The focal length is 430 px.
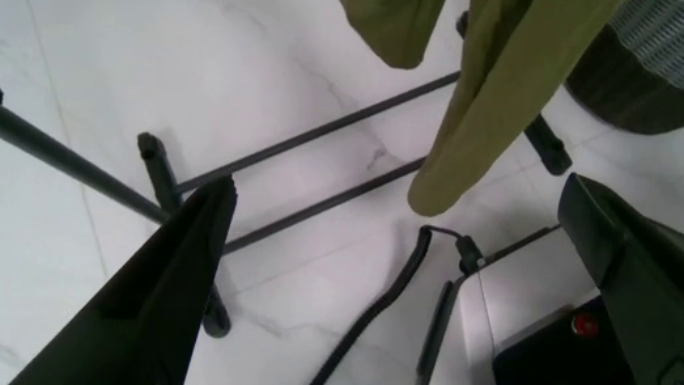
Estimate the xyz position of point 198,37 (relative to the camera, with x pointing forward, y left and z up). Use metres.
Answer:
(0.936, 0.308, 0.333)

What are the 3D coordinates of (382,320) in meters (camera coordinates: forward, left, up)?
(0.758, -0.073, -0.229)

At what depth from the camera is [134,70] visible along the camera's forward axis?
0.91m

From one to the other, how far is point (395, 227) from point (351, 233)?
0.09 m

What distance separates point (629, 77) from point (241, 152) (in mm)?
743

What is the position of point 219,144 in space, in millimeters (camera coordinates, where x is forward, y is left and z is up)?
(859, 242, 94)

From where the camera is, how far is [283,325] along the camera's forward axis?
0.76 meters

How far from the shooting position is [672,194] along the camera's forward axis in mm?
832

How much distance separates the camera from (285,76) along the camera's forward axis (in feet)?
2.97

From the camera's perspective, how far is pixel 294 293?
0.77m

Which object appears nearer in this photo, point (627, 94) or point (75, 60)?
point (627, 94)

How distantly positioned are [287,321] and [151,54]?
625 millimetres

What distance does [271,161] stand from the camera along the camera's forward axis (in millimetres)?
849

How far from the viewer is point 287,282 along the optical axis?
0.78 meters

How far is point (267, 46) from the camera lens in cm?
92.9

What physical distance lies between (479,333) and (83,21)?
39.52 inches

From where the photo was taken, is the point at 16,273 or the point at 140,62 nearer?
the point at 16,273

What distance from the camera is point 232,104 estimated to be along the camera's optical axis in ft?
2.91

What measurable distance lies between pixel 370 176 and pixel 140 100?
494mm

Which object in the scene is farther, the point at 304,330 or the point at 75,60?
the point at 75,60

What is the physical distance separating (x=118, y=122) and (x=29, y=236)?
26.3 centimetres
